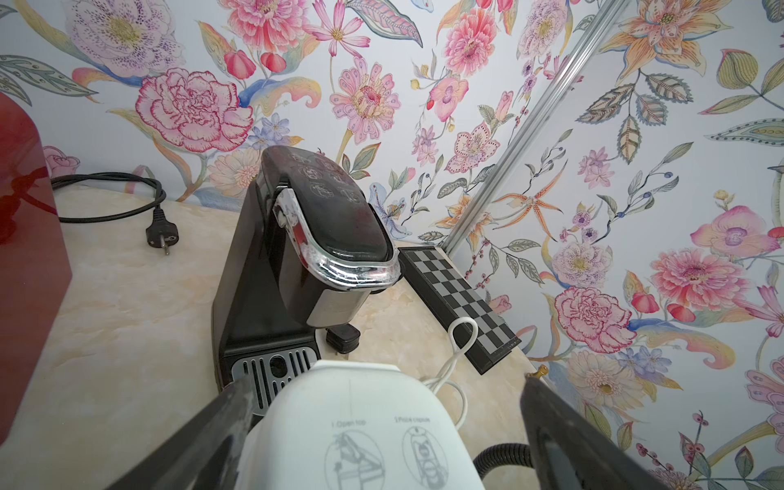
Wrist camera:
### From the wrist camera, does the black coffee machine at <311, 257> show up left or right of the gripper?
Left

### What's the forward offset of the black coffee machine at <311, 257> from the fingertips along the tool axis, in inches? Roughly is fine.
4 in

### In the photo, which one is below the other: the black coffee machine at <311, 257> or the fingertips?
The fingertips

